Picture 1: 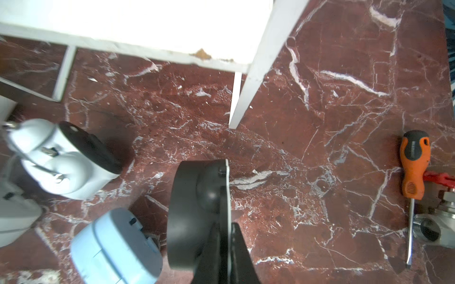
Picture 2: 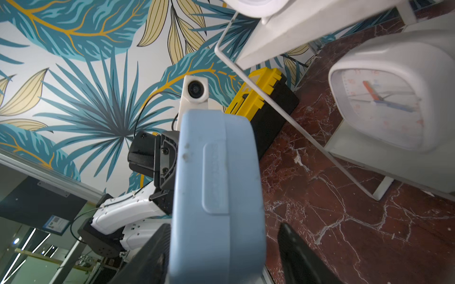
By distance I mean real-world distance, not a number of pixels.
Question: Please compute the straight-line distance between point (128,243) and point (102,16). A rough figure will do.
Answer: around 64 cm

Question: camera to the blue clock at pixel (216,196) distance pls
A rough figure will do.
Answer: around 7 cm

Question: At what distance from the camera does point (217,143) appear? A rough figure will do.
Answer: around 8 cm

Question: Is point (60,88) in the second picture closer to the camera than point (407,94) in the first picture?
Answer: nope

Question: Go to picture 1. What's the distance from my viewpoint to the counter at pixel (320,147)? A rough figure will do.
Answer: around 27 cm

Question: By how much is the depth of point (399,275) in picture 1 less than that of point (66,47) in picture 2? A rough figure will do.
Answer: 27 cm

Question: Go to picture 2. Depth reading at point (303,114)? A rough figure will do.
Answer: around 55 cm

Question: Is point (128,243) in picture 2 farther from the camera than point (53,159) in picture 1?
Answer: yep

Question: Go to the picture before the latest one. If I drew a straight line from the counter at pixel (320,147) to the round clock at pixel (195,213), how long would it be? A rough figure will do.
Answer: around 24 cm

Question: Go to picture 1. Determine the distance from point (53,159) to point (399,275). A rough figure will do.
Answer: around 47 cm

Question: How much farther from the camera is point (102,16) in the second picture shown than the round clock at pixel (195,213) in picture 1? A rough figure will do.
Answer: 41 cm

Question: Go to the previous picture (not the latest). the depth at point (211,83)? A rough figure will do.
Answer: around 27 cm

